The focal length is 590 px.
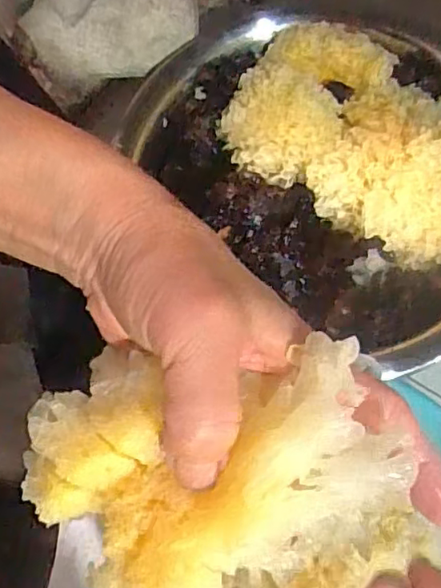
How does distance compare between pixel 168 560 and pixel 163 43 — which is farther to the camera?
pixel 163 43

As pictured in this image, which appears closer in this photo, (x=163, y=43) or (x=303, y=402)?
(x=303, y=402)

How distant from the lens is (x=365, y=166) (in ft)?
1.93

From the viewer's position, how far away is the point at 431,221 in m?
0.56

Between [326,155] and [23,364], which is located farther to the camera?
[326,155]

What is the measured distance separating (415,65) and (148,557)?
0.58m

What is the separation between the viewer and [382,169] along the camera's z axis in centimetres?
57.9

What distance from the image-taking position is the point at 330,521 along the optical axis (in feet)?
0.66

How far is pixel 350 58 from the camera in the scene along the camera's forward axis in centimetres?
61.2

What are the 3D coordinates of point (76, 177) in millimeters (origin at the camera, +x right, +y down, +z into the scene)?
(-54, -44, 225)

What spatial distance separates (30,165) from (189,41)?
0.49 m

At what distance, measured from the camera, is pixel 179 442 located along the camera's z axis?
0.18m

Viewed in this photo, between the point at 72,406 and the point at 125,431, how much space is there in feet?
0.09

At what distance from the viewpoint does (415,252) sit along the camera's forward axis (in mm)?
575

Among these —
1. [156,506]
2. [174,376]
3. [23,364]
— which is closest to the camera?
[174,376]

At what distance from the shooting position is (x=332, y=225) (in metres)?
0.61

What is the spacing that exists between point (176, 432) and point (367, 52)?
1.819 ft

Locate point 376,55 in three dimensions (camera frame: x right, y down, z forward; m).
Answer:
(0.167, -0.255, 0.612)

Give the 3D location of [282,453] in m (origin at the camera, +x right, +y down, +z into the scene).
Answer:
(0.020, 0.050, 0.187)

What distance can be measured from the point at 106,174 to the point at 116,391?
80 millimetres

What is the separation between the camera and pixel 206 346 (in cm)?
17.9

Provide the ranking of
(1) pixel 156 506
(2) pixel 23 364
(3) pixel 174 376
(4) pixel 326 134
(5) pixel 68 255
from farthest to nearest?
(4) pixel 326 134 > (2) pixel 23 364 > (5) pixel 68 255 > (1) pixel 156 506 > (3) pixel 174 376

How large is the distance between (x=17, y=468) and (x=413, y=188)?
0.42m
